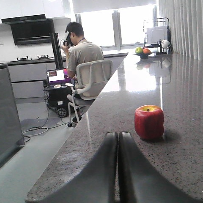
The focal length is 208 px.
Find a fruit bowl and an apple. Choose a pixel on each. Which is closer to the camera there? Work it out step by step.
Fruit bowl: at (143, 51), depth: about 230.0 cm
Apple: at (148, 122), depth: about 42.0 cm
Comparison: 42.0 < 230.0
Answer: apple
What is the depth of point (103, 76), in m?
2.418
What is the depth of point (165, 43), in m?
2.522
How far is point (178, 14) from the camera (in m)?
2.302
